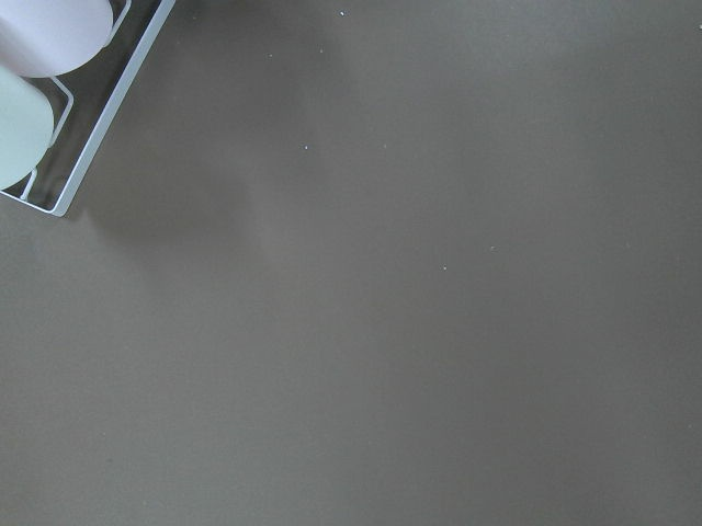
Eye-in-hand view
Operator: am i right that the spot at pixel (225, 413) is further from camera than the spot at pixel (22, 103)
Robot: yes
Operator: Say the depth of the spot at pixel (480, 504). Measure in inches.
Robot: 14.3
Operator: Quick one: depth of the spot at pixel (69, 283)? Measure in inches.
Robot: 14.4
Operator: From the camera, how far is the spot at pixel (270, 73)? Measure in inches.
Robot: 15.2
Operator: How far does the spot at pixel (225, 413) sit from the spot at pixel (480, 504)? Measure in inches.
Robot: 7.6
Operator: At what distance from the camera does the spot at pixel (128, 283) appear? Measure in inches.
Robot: 14.5
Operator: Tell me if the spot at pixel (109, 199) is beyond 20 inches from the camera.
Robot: no
